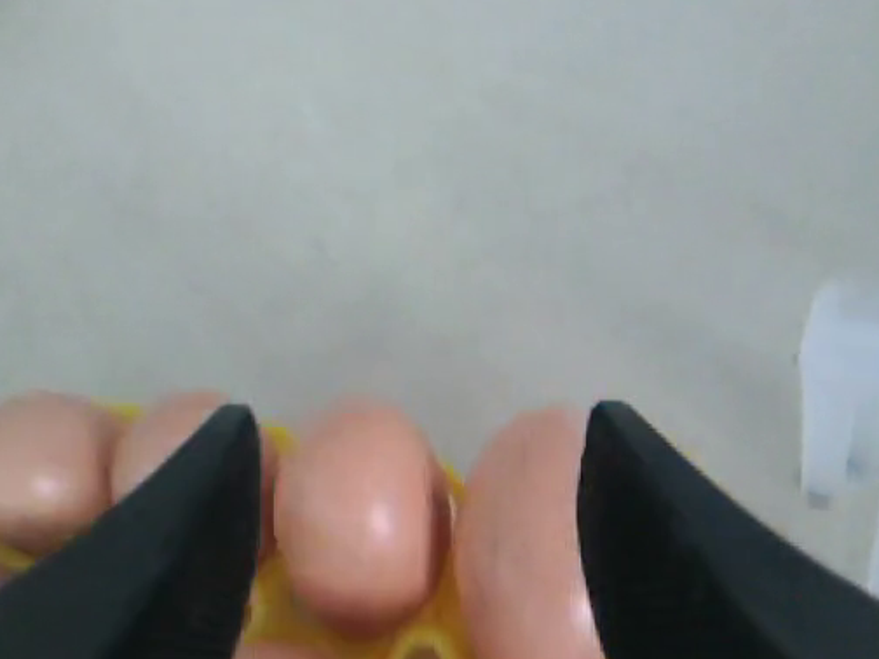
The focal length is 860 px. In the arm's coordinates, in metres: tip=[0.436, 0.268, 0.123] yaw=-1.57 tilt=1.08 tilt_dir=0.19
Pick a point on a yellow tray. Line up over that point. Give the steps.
Yellow tray: at (428, 654)
Spot straight below the gripper: (527, 646)
Offset right in the image ~ -0.025 m
Offset up in the image ~ 0.005 m
Image right, in the arm's axes = (cos(yaw), sin(yaw)) = (cos(-1.57), sin(-1.57)) = (0.001, -1.000)
Image up, in the arm's axes = (-sin(yaw), cos(yaw)) = (1.000, 0.001)
Move = offset right * image right + offset up * image up = -0.025 * (0.001, -1.000) + 0.005 * (1.000, 0.001) = (0.005, 0.025) m
Target = tip + move = (0.436, 0.268) + (0.005, 0.025) = (0.441, 0.293) m
Distance to move = sqrt(0.005**2 + 0.025**2) = 0.025 m
Lined up already (within 0.02 m)? 0.025 >= 0.02, so no
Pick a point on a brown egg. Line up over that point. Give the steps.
Brown egg: at (35, 461)
Spot straight below the gripper: (527, 646)
Offset right in the image ~ -0.125 m
Offset up in the image ~ 0.054 m
Image right, in the arm's axes = (cos(yaw), sin(yaw)) = (cos(-1.57), sin(-1.57)) = (0.001, -1.000)
Image up, in the arm's axes = (-sin(yaw), cos(yaw)) = (1.000, 0.001)
Move = offset right * image right + offset up * image up = -0.125 * (0.001, -1.000) + 0.054 * (1.000, 0.001) = (0.054, 0.125) m
Target = tip + move = (0.436, 0.268) + (0.054, 0.125) = (0.490, 0.393) m
Distance to move = sqrt(0.054**2 + 0.125**2) = 0.136 m
Lined up already (within 0.02 m)? 0.136 >= 0.02, so no
